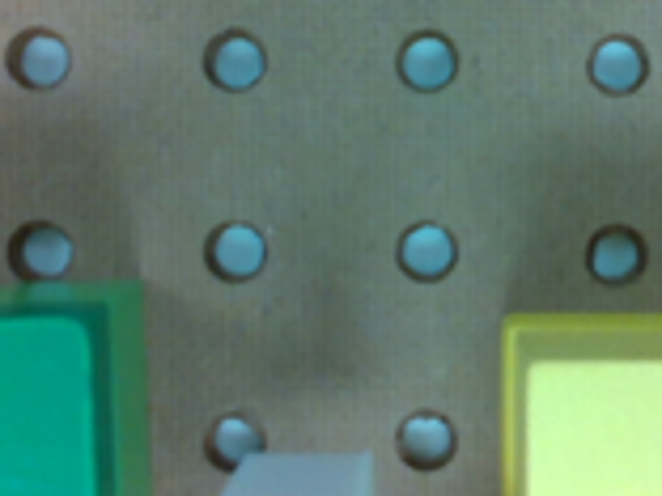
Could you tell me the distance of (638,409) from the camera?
0.471ft

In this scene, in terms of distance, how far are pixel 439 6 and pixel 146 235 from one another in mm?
49

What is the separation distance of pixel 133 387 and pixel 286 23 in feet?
0.17

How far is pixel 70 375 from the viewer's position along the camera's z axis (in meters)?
0.15

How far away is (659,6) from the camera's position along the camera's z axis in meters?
0.17

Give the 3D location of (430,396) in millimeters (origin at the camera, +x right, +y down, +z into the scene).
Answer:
(13, 20, 175)

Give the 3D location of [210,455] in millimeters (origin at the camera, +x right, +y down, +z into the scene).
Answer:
(-16, 27, 178)

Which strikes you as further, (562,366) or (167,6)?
(167,6)

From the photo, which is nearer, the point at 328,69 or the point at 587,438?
the point at 587,438

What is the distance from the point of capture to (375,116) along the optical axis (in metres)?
0.17

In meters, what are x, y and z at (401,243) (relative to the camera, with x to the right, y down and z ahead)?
(0.009, -0.001, 0.174)

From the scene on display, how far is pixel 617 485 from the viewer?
0.474 feet

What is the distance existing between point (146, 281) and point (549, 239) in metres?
0.05

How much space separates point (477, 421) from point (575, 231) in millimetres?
29

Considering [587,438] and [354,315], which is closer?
[587,438]

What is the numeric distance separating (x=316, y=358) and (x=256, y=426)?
0.01m

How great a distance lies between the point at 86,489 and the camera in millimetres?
147

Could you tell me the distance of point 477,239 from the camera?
173mm

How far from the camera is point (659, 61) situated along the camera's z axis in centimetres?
16.9

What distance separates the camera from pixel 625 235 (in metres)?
0.17

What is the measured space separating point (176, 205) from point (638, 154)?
6.2 centimetres
